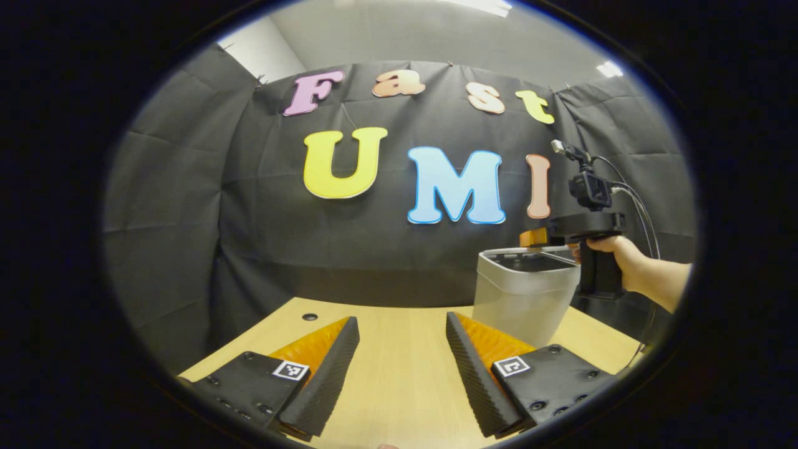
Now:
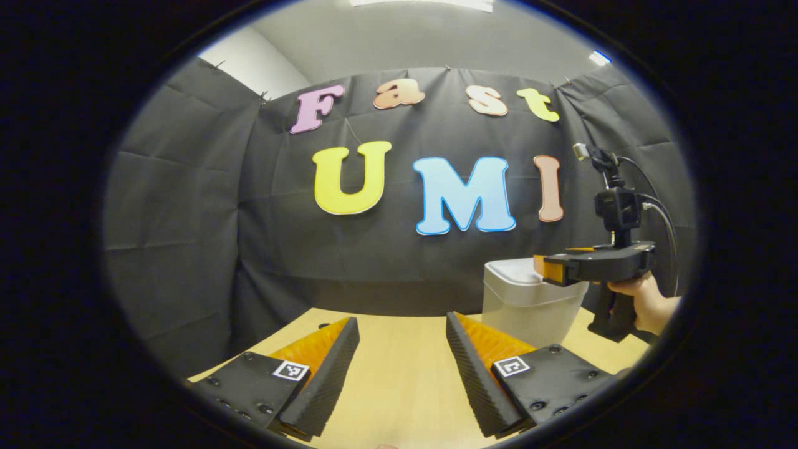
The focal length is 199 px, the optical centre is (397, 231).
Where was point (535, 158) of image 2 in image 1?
[527, 157]
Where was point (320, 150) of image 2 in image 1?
[313, 133]
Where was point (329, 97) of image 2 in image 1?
[327, 82]
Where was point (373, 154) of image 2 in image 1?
[367, 140]
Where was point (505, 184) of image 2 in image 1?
[498, 178]
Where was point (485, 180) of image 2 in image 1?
[479, 173]
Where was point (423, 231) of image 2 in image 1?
[414, 219]
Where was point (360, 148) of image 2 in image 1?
[355, 133]
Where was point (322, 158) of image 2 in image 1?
[314, 141]
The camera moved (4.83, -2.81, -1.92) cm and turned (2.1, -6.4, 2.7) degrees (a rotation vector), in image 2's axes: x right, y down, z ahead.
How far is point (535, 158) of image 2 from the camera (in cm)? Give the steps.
Same point in image 1: (527, 157)
Lens distortion: too large to triangulate
Estimated depth ≈ 75.0 cm
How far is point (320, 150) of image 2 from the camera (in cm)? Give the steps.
Same point in image 1: (313, 133)
Lens distortion: too large to triangulate
Estimated depth ≈ 84.8 cm
